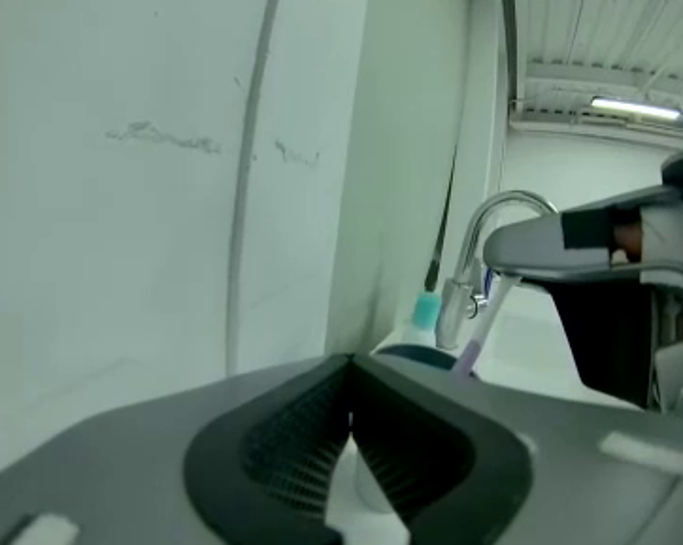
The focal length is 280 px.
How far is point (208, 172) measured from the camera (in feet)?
0.383

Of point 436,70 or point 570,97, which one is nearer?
point 436,70

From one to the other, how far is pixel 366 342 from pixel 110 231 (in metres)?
0.836

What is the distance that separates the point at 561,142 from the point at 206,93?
509.5cm

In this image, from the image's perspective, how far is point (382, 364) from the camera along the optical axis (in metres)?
0.104

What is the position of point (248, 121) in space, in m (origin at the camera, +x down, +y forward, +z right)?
(-0.073, 0.124, -0.047)

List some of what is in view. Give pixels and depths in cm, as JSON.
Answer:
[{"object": "toothbrush", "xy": [472, 353], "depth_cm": 16.2}]

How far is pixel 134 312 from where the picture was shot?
0.107m

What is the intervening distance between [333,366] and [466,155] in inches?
72.45

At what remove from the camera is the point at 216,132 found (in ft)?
0.372

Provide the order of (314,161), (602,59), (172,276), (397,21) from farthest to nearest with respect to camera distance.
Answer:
(602,59) → (397,21) → (314,161) → (172,276)

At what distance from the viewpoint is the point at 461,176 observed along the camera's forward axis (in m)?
1.623

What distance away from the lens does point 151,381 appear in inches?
4.71

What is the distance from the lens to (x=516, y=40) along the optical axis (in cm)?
190.6

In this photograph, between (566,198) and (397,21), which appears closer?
(397,21)

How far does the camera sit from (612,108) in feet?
8.107

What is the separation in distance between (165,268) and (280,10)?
144 millimetres

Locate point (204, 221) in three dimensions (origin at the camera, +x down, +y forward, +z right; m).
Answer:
(-0.022, 0.123, -0.063)
